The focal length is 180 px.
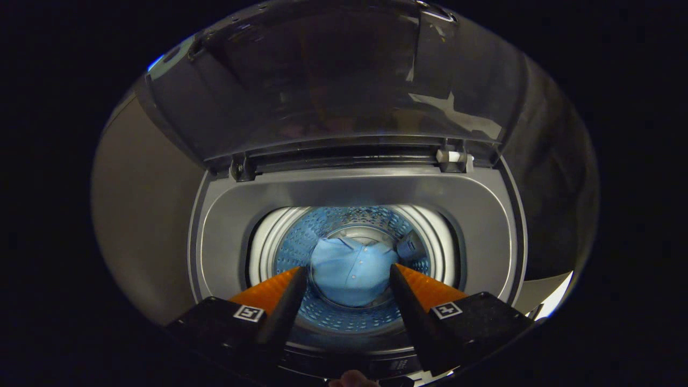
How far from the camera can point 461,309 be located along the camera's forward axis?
0.058m

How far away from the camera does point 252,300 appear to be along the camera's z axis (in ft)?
0.271

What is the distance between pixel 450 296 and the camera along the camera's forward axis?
0.081m

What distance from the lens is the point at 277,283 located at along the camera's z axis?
11.5 cm

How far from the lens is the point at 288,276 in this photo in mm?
132

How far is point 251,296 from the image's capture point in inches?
3.43
